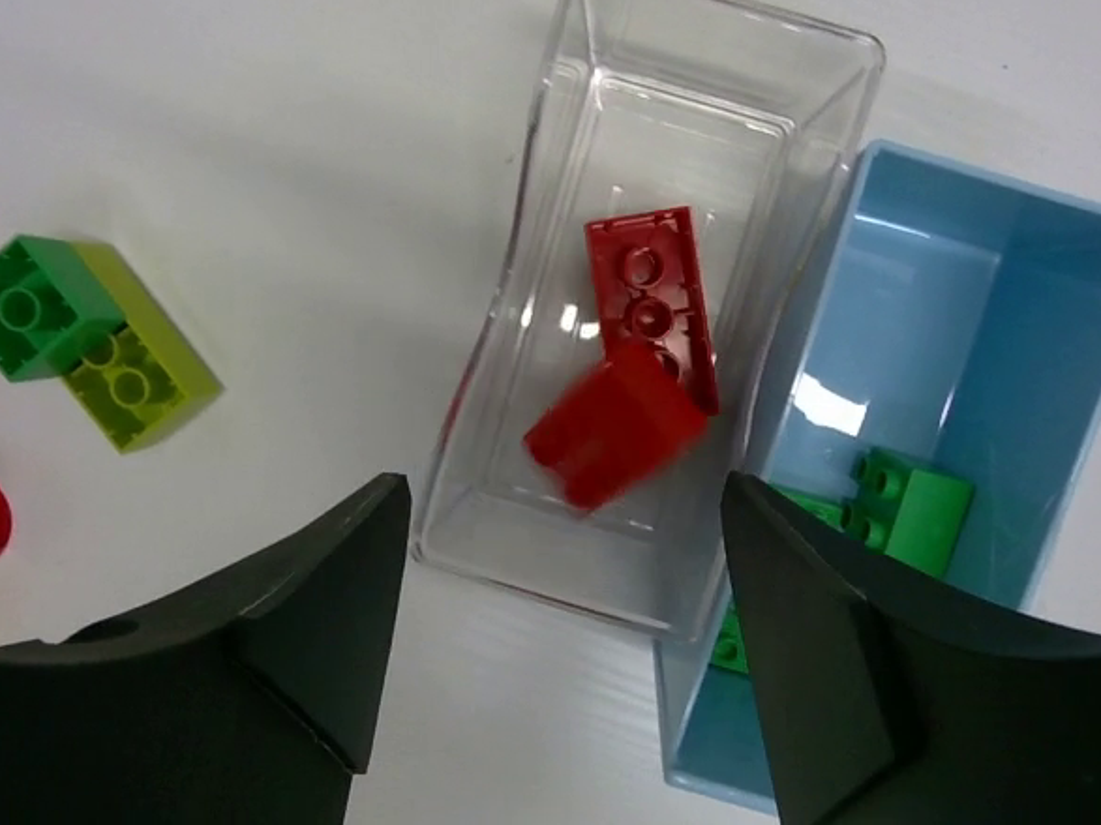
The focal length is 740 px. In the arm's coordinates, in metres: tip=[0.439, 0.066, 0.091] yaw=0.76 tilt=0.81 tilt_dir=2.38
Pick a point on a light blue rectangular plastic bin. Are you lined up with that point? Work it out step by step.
Light blue rectangular plastic bin: at (953, 329)
Spot straight below the gripper: (580, 446)
Offset right in the picture ≈ 0.122 m
Offset up in the picture ≈ 0.034 m
Picture right, in the arm's axes = (cos(yaw), sin(yaw)) = (cos(0.76), sin(0.76)) = (0.725, 0.689)
Picture up, in the arm's axes = (-sin(yaw), cos(yaw)) = (-0.689, 0.725)
Move = offset right · picture right + offset up · picture up = 0.122 · (0.725, 0.689) + 0.034 · (-0.689, 0.725) = (0.065, 0.109) m
New position = tip + move = (0.439, 0.066) + (0.065, 0.109) = (0.504, 0.175) m
Distance to move = √(0.065² + 0.109²) = 0.127 m
Lined up (within 0.02 m)? 0.127 ≥ 0.02, so no
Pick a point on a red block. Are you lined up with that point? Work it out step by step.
Red block: at (642, 254)
Spot straight below the gripper: (580, 446)
Offset right in the picture ≈ 0.019 m
Offset up in the picture ≈ 0.056 m
Picture right, in the arm's axes = (cos(yaw), sin(yaw)) = (cos(0.76), sin(0.76)) = (0.725, 0.689)
Picture up, in the arm's axes = (-sin(yaw), cos(yaw)) = (-0.689, 0.725)
Move = offset right · picture right + offset up · picture up = 0.019 · (0.725, 0.689) + 0.056 · (-0.689, 0.725) = (-0.025, 0.054) m
New position = tip + move = (0.439, 0.066) + (-0.025, 0.054) = (0.414, 0.120) m
Distance to move = √((-0.025)² + 0.054²) = 0.060 m
Lined up (within 0.02 m)? 0.060 ≥ 0.02, so no
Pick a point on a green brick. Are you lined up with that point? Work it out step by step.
Green brick: at (36, 308)
Spot straight below the gripper: (580, 446)
Offset right in the picture ≈ -0.167 m
Offset up in the picture ≈ 0.042 m
Picture right, in the arm's axes = (cos(yaw), sin(yaw)) = (cos(0.76), sin(0.76)) = (0.725, 0.689)
Picture up, in the arm's axes = (-sin(yaw), cos(yaw)) = (-0.689, 0.725)
Move = offset right · picture right + offset up · picture up = -0.167 · (0.725, 0.689) + 0.042 · (-0.689, 0.725) = (-0.150, -0.085) m
New position = tip + move = (0.439, 0.066) + (-0.150, -0.085) = (0.289, -0.019) m
Distance to move = √((-0.150)² + (-0.085)²) = 0.172 m
Lined up (within 0.02 m)? 0.172 ≥ 0.02, so no
